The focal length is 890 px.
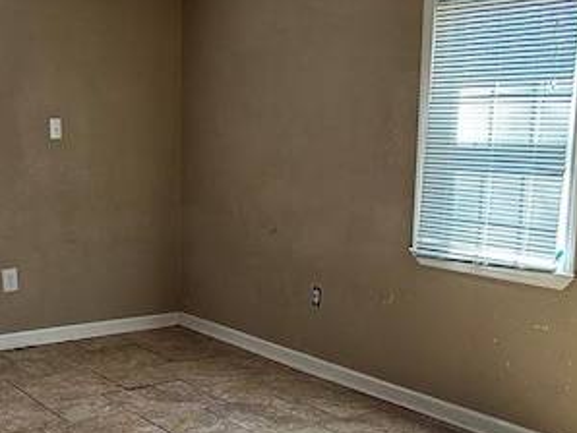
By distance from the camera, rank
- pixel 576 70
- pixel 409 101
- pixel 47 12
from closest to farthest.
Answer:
pixel 576 70, pixel 409 101, pixel 47 12

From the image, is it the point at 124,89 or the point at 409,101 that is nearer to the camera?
the point at 409,101

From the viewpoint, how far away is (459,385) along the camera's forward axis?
157 inches

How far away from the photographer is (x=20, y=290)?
5.04m

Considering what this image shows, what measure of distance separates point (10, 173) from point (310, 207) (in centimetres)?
171

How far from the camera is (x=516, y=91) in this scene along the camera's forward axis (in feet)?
12.1

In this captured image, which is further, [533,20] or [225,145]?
[225,145]

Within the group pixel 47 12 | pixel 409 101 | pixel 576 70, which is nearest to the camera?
pixel 576 70

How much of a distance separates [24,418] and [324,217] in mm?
1807

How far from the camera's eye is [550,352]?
11.9ft

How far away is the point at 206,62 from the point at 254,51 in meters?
0.48

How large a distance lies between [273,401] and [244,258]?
1.14 metres

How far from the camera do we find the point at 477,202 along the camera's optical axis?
385cm

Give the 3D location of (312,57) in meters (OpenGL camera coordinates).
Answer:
(0.11, 0.80, -4.63)

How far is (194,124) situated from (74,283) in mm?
1218

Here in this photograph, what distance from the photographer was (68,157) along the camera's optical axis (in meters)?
5.15

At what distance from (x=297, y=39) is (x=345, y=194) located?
865mm

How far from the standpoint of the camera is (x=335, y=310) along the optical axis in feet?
15.0

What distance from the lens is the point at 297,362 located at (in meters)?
4.84

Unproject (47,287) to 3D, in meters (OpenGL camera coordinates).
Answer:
(-1.43, -0.41, -5.14)

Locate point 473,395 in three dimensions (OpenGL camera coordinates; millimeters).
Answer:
(798, -783, -3942)

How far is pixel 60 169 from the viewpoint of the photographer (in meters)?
5.13
